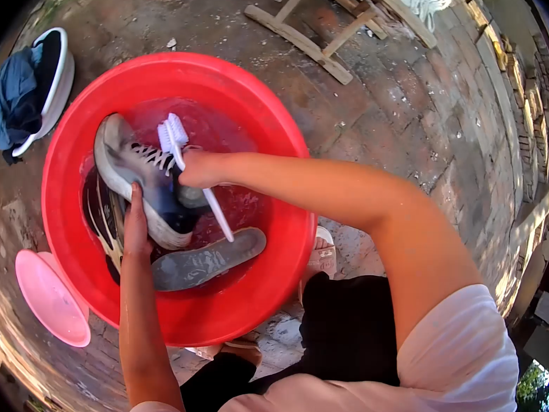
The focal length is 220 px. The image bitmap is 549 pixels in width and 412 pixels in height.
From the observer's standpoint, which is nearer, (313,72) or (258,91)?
(258,91)

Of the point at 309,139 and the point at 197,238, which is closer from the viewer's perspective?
the point at 197,238

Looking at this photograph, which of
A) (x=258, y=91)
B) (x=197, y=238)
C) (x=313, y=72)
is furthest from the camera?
(x=313, y=72)

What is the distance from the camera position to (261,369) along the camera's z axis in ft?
2.20

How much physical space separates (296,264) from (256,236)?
4.54 inches

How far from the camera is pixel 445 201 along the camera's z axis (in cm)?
64.3

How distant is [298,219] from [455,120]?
0.82 meters

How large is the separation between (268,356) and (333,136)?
0.75 m

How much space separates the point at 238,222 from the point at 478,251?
1.49 m

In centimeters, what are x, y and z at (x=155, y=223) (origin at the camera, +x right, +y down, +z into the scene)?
(-20.8, 2.9, 33.3)

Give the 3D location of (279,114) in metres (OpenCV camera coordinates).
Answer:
(0.006, -0.128, 0.284)

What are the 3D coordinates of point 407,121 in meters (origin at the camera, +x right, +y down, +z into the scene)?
(0.403, -0.265, 0.532)

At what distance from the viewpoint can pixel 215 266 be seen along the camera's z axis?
427 mm

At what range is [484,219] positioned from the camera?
31.89 inches

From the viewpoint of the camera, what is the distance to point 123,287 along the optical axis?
0.28m

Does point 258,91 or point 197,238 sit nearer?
point 258,91

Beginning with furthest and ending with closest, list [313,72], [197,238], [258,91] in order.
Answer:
[313,72] → [197,238] → [258,91]

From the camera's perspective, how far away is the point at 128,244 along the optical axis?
1.008 ft

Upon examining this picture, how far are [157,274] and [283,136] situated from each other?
383 mm

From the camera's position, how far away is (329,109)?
1.573 ft

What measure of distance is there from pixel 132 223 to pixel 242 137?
248 mm

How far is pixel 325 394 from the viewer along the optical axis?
136 millimetres

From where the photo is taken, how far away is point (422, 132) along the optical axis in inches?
21.80
